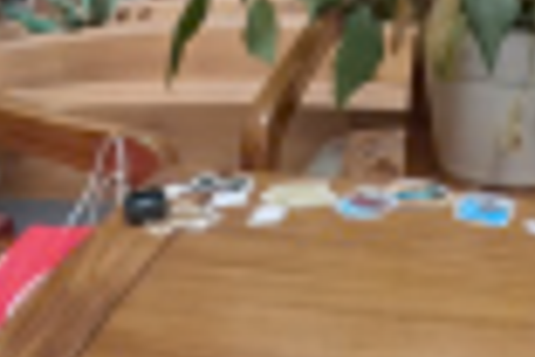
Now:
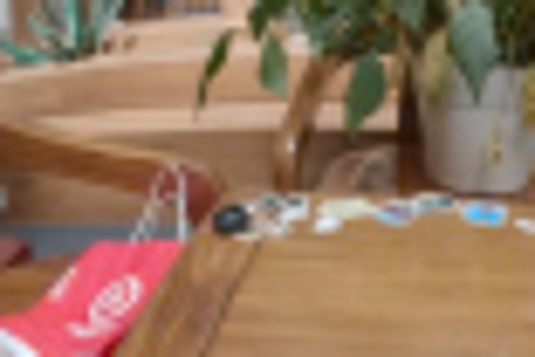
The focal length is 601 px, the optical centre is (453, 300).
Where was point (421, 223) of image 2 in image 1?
[396, 218]
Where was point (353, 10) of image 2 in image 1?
out of view
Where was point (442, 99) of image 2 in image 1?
[450, 69]
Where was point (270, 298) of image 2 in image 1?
[157, 320]
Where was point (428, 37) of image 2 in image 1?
out of view
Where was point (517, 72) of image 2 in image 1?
out of view
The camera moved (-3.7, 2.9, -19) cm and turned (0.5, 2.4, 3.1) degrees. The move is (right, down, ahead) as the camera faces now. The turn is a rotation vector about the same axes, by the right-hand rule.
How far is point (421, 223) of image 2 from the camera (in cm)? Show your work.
Same point in image 1: (396, 218)
Lens distortion: small
Corrected for the turn = (396, 218) rotated by (-0.5, -2.4, -3.1) degrees = (366, 227)
Parallax in x = 366 - 421 = -55 px
Pixels from centre = 366 - 453 = -87 px
Depth = (focal length * move right - pixels from centre * move ahead) / parallax = (601 * (-3.7) - (-87) * (-19)) / (-55) = (-2223.7 - 1653) / (-55) = -3876.7 / (-55) = 70.5 cm
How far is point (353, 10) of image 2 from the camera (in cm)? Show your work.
Same point in image 1: out of view, so can't triangulate
Depth ≈ 99.3 cm
